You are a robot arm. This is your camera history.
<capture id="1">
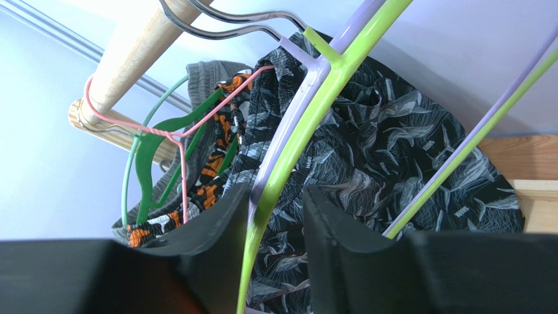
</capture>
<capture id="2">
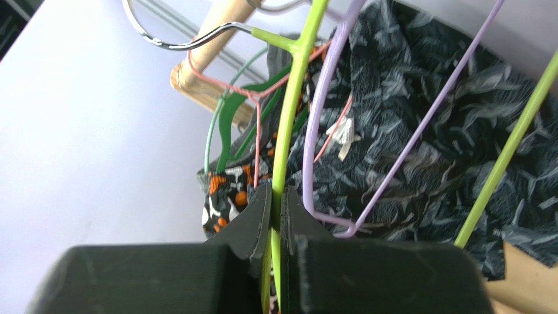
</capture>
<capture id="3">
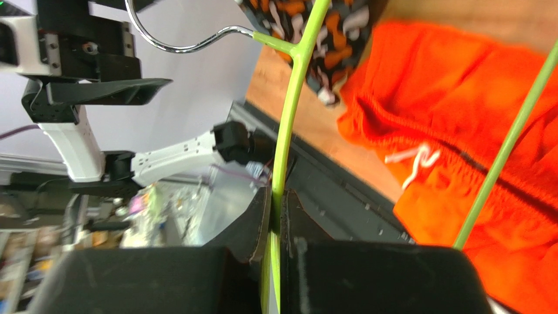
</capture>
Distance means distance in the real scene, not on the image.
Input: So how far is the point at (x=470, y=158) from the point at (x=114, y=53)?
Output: Roughly 16.9 inches
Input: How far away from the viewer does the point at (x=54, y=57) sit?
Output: Roughly 11.9 inches
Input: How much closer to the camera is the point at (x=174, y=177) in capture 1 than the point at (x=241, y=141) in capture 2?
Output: 2.8 inches
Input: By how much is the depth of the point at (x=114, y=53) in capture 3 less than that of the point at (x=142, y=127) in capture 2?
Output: 18.0 inches
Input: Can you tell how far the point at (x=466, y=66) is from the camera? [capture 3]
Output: Roughly 13.6 inches
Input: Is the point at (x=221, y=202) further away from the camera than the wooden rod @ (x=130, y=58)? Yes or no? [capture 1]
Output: No
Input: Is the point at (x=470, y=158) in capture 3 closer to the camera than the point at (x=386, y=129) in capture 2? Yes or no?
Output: Yes
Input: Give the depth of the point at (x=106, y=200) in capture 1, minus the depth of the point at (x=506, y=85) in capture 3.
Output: 17.9 inches
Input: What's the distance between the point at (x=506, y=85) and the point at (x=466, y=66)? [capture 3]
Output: Roughly 2.6 inches
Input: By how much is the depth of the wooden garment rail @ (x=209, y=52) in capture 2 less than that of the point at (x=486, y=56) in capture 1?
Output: 2.7 inches
